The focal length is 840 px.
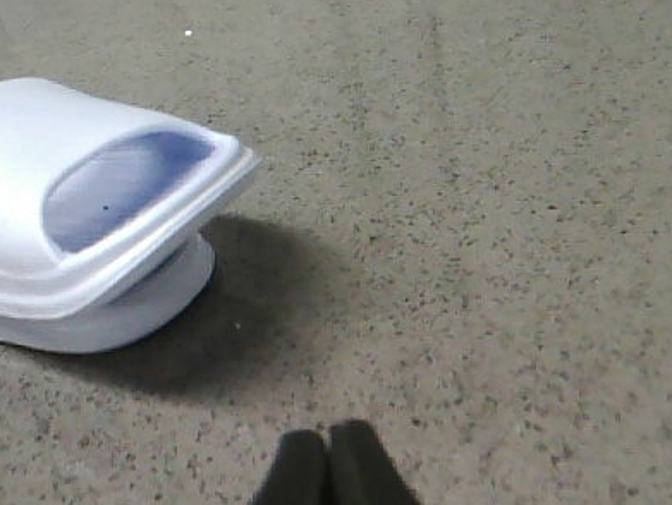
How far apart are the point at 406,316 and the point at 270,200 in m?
0.108

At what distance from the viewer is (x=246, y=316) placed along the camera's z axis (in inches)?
12.90

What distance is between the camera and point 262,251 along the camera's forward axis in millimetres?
358

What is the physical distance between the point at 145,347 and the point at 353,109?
17.8cm

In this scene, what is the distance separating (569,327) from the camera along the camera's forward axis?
288 mm

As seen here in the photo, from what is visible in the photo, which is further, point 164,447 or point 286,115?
point 286,115

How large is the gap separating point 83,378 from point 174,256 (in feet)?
0.191

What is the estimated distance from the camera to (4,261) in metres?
0.263

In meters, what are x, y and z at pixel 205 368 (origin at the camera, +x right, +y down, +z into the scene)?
(-0.048, 0.043, 0.310)

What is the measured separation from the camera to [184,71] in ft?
1.700

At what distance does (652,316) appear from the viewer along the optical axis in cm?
28.3

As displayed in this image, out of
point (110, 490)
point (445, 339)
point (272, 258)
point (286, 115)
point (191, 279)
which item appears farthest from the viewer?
point (286, 115)

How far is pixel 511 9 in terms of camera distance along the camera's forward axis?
1.596 feet

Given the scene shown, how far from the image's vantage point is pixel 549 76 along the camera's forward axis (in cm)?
41.9

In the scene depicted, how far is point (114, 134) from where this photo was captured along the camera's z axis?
0.917ft

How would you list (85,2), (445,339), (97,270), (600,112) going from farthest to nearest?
(85,2) > (600,112) > (445,339) > (97,270)

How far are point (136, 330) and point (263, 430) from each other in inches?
2.68

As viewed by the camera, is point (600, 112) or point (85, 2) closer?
point (600, 112)

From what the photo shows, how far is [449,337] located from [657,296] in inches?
2.83

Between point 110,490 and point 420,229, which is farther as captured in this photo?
point 420,229

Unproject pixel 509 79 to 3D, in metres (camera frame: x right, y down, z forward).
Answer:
(0.087, -0.087, 0.425)

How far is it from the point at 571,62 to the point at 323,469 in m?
0.368

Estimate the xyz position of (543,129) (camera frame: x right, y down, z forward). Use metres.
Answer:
(0.094, -0.056, 0.384)
